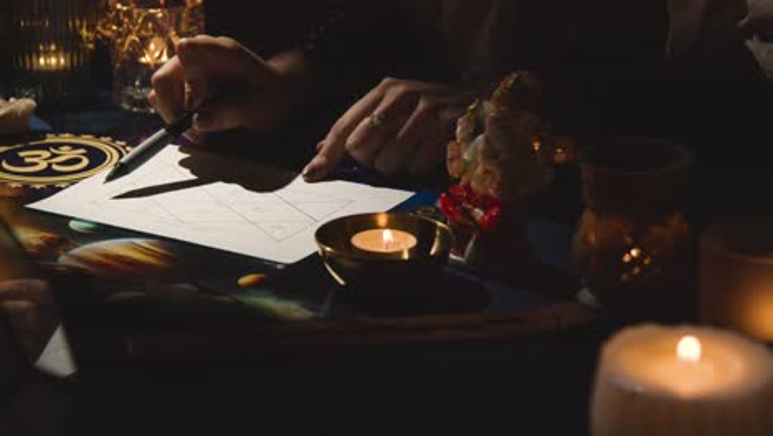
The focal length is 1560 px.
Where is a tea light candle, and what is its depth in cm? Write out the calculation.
Pixel: (384, 240)
Endpoints: (352, 240), (415, 241)
Span in the image = √((415 - 352)² + (241 - 240)²) = 63 px
Actual span ≈ 3.7 cm
Depth = focal length · actual span / span in the image = 1560 · 3.7 / 63 = 91.6 cm
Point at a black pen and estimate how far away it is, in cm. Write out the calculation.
Pixel: (151, 146)
Endpoints: (104, 182), (194, 113)
Span in the image = √((194 - 104)² + (182 - 113)²) = 113 px
Actual span ≈ 8.4 cm
Depth = focal length · actual span / span in the image = 1560 · 8.4 / 113 = 116.0 cm
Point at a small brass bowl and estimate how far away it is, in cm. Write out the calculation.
Pixel: (384, 263)
Endpoints: (319, 251), (450, 250)
Span in the image = √((450 - 319)² + (251 - 250)²) = 131 px
Actual span ≈ 7.4 cm
Depth = focal length · actual span / span in the image = 1560 · 7.4 / 131 = 88.1 cm
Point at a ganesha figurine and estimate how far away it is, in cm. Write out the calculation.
Pixel: (497, 175)
Endpoints: (479, 270), (516, 73)
Span in the image = √((516 - 479)² + (270 - 73)²) = 200 px
Actual span ≈ 11.8 cm
Depth = focal length · actual span / span in the image = 1560 · 11.8 / 200 = 92.0 cm
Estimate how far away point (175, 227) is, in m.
1.019
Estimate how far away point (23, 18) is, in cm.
132.6
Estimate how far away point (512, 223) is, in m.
0.934
